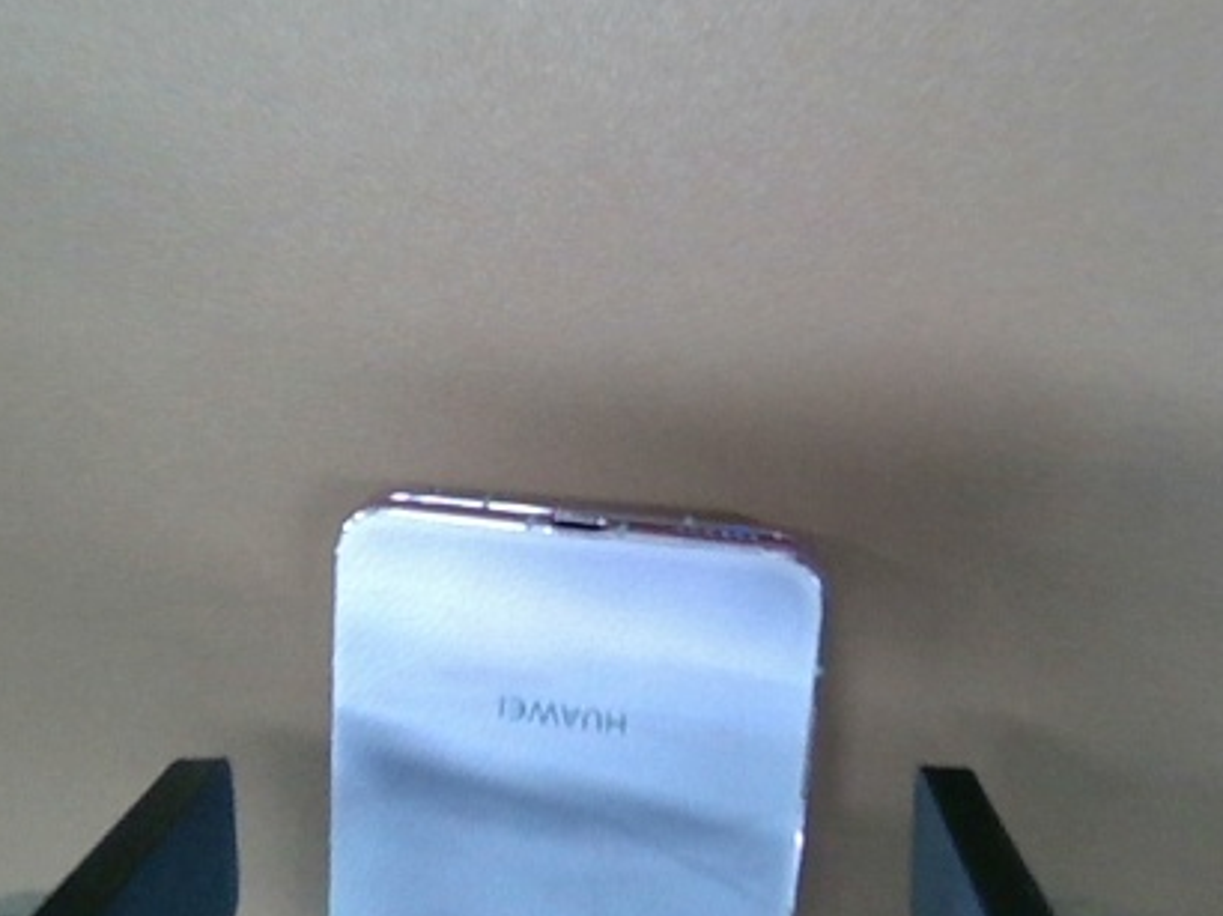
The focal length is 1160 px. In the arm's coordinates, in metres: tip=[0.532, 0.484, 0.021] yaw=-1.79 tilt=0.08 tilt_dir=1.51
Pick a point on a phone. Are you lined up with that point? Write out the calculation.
Phone: pixel (577, 684)
Spot straight below the gripper: (593, 763)
Offset right in the image ≈ -0.003 m
Offset up in the image ≈ 0.013 m
Image right, in the arm's axes = (cos(yaw), sin(yaw)) = (cos(-1.79), sin(-1.79)) = (-0.217, -0.976)
Image up, in the arm's axes = (-sin(yaw), cos(yaw)) = (0.976, -0.217)
Move = offset right × image right + offset up × image up = -0.003 × (-0.217, -0.976) + 0.013 × (0.976, -0.217) = (0.013, 0.000) m
Target = tip + move = (0.532, 0.484) + (0.013, 0.000) = (0.545, 0.484) m
Length of the move = √(0.013² + 0.000²) = 0.013 m
Lined up (within 0.02 m)? 0.013 < 0.02, so yes
